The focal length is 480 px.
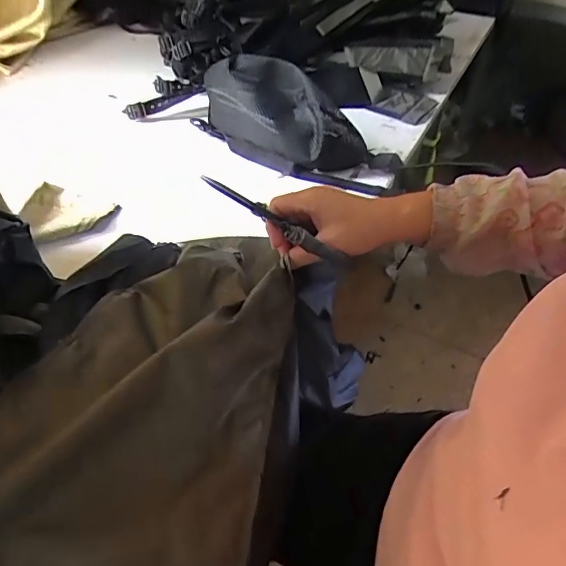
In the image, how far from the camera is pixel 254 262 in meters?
0.568

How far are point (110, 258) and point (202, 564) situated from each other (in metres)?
0.300

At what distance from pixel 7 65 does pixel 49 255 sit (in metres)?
0.578

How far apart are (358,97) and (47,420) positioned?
30.43 inches

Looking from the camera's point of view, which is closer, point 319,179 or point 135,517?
point 135,517

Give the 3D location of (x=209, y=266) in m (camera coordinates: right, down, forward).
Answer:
(-0.074, -0.016, 0.485)

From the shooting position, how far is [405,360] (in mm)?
1392

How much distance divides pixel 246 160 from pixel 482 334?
1.029 metres

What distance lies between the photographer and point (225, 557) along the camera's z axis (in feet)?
1.094

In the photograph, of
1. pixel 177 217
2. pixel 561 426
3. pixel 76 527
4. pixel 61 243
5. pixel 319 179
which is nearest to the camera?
pixel 561 426

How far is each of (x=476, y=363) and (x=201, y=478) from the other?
47.81 inches

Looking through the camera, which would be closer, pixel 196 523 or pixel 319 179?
pixel 196 523

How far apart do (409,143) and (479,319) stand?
33.78 inches

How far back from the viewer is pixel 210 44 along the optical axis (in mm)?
901

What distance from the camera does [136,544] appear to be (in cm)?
31.8

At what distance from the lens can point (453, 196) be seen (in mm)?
448

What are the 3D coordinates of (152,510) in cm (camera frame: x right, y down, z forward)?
(-8.9, 15.5, 32.9)

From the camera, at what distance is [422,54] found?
895 mm

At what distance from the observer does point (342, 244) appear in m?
0.455

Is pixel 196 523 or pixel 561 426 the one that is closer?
pixel 561 426

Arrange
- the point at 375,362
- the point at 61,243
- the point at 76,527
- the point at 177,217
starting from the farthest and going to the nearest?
1. the point at 375,362
2. the point at 177,217
3. the point at 61,243
4. the point at 76,527

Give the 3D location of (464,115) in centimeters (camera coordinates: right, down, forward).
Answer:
(59.4, -54.5, 157.4)

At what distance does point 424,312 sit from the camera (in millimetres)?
1499
